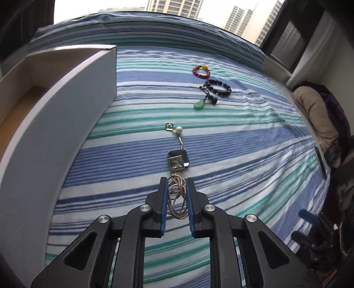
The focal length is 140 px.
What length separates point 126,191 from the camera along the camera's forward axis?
15.1 cm

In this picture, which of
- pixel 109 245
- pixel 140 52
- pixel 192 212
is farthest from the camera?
pixel 140 52

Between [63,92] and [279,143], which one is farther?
[279,143]

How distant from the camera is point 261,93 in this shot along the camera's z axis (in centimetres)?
42.0

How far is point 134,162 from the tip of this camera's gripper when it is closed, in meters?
0.070

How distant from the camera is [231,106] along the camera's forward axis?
0.978ft

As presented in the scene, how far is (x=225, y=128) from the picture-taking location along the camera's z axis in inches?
9.90

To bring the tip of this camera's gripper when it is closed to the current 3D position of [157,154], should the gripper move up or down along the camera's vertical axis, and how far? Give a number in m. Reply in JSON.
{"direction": "up", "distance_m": 0.024}

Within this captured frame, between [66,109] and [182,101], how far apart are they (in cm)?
20.6

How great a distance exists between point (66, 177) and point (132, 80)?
0.228m

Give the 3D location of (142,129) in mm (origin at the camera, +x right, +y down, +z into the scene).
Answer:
(-51, -25, 202)

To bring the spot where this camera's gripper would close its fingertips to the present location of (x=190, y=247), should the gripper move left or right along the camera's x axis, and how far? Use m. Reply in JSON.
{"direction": "right", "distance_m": 0.018}

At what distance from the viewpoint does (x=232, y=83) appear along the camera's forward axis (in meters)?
0.376

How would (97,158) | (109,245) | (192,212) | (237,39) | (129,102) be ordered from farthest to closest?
1. (237,39)
2. (129,102)
3. (97,158)
4. (192,212)
5. (109,245)

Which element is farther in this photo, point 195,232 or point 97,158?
point 97,158

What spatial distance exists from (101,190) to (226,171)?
0.179m

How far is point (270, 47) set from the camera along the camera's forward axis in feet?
2.020

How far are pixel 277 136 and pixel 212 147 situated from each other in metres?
0.235

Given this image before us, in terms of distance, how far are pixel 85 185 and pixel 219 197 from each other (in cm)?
17.9

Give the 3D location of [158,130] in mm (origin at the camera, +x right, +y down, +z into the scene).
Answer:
(-27, -24, 209)

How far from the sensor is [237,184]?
0.634 ft

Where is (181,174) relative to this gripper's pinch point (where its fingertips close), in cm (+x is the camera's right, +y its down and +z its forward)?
(0.9, 0.2, 5.0)

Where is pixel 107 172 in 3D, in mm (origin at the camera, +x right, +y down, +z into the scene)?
(-85, 33, 155)

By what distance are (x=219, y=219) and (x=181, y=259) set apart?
108mm

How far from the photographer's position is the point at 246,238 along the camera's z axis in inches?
2.15

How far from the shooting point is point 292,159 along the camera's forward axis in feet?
0.889
